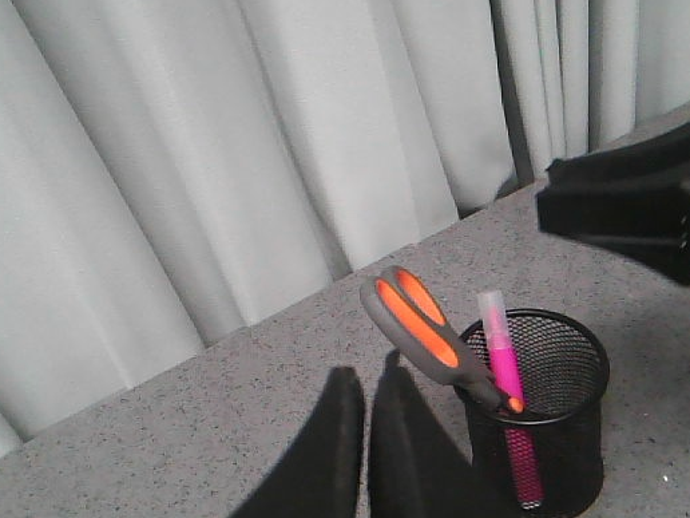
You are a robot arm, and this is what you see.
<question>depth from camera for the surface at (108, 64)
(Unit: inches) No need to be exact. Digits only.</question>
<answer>19</answer>
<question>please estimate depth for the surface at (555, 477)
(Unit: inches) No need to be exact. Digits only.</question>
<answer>15</answer>
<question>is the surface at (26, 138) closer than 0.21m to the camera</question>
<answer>Nope.</answer>
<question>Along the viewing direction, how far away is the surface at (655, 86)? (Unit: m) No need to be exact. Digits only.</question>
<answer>0.77</answer>
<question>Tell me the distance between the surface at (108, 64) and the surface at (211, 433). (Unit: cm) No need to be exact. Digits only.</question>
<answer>28</answer>
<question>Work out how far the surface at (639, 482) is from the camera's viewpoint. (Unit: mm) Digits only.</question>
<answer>407</answer>
